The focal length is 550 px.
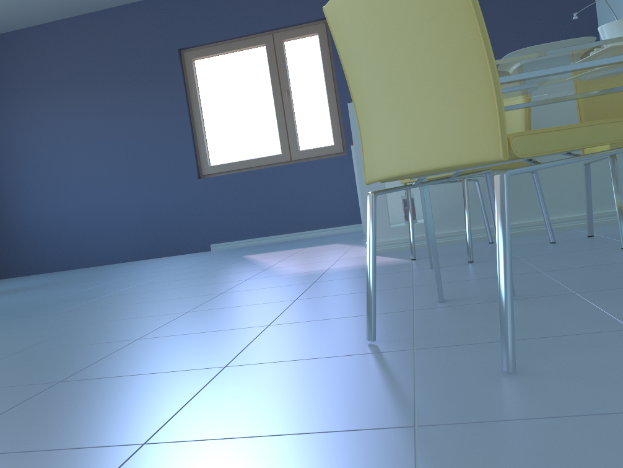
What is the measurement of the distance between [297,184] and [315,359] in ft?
13.6

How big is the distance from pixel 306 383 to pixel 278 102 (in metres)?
4.51

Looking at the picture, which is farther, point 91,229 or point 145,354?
point 91,229

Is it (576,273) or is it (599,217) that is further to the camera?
(599,217)

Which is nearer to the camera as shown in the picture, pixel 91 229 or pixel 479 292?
pixel 479 292

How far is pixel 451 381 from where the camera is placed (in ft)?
2.83

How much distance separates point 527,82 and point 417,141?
88 cm

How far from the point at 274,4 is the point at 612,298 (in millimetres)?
4586

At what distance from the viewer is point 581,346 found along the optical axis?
94 centimetres

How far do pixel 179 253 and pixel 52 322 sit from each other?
3.32m

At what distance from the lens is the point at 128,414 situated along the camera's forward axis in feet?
3.05

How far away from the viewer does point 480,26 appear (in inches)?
33.5

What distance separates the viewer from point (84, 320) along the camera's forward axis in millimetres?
2055

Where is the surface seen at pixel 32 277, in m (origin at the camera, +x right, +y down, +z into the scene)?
(-2.74, 0.43, 5.38)

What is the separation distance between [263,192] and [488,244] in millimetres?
2996

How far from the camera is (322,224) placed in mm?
5170

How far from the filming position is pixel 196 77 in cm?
534

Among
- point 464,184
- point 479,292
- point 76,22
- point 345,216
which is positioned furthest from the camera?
point 76,22

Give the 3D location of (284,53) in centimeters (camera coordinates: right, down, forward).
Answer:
(-25, -169, 515)

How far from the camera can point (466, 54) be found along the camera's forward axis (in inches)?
34.4

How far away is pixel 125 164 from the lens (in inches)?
216

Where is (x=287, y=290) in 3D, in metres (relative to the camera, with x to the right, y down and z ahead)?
(-0.09, 0.21, 2.07)

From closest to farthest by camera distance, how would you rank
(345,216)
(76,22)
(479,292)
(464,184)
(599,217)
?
1. (479,292)
2. (464,184)
3. (599,217)
4. (345,216)
5. (76,22)
